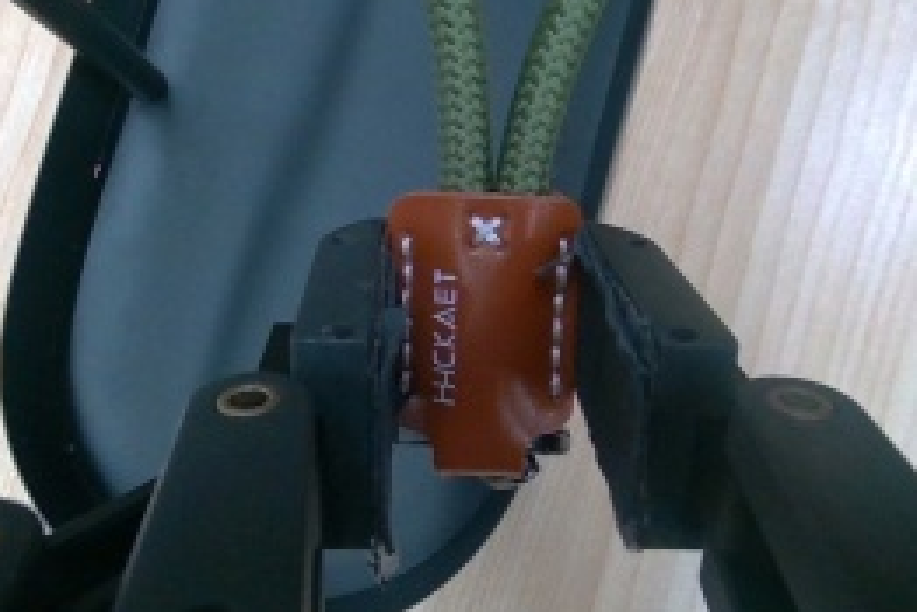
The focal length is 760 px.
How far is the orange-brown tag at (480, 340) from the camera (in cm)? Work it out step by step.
Real size: about 3.5 cm
Edges: (477, 473), (485, 197)
Size in the image = sqrt((485 - 477)^2 + (473 - 197)^2) = 276 px
Distance = focal length * real size / size in the image = 760 * 3.5 / 276 = 9.6 cm
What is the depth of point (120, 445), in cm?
23.9
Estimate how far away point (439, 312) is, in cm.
9.5
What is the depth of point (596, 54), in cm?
24.0
